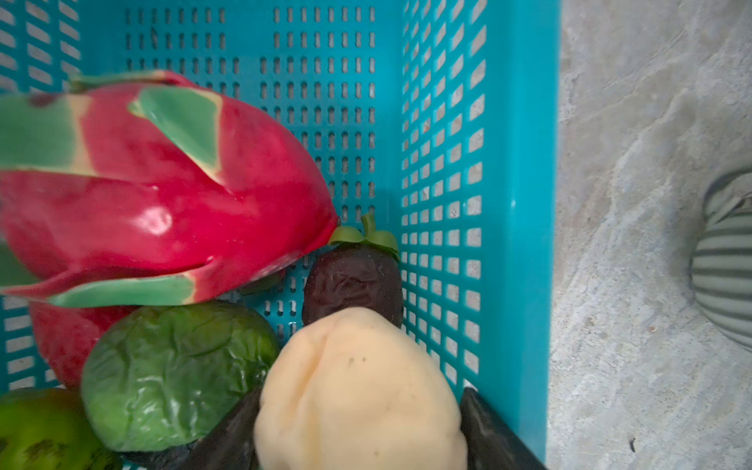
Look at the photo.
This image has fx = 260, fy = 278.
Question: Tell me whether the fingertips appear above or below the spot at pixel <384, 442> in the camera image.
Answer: above

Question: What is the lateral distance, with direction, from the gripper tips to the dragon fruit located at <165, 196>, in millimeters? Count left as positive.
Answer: 64

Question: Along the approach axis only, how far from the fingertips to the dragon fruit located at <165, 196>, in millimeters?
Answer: 24

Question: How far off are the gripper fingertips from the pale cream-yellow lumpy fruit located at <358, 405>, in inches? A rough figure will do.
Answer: 1

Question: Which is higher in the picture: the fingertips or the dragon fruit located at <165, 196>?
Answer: the dragon fruit located at <165, 196>

